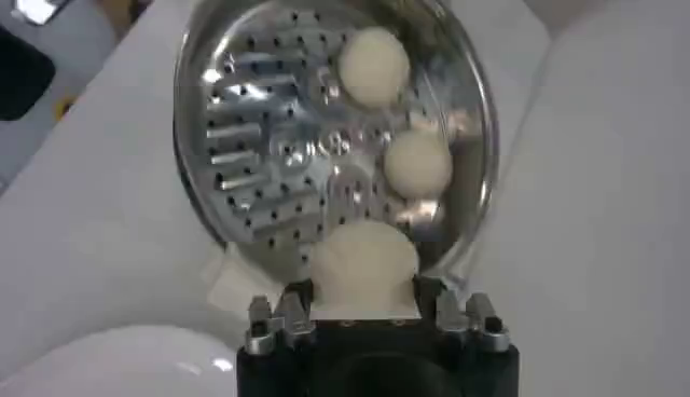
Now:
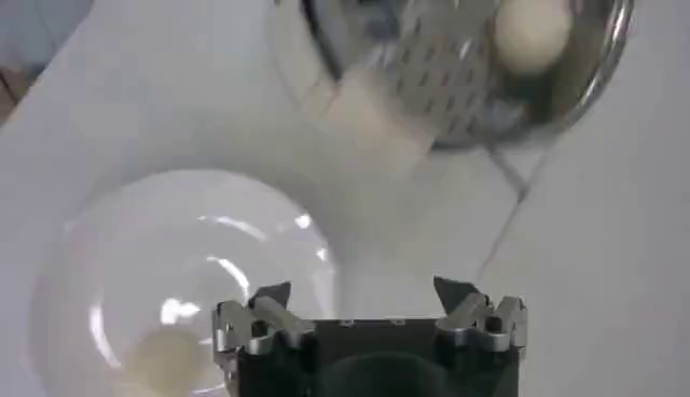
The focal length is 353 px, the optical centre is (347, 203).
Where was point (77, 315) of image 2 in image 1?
out of view
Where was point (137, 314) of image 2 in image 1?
out of view
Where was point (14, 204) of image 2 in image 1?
out of view
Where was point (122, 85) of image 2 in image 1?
[40, 252]
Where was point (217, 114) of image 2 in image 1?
[141, 260]
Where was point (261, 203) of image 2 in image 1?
[193, 340]
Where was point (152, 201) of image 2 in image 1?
[76, 362]
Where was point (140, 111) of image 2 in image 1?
[61, 273]
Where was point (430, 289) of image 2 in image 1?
hidden
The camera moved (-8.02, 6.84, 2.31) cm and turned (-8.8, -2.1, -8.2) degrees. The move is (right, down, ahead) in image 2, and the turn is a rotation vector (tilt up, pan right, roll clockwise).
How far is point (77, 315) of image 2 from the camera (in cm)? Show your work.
Same point in image 1: out of view, so can't triangulate
Depth: about 36.0 cm
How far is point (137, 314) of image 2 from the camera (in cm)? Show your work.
Same point in image 1: out of view, so can't triangulate
Depth: about 38.2 cm
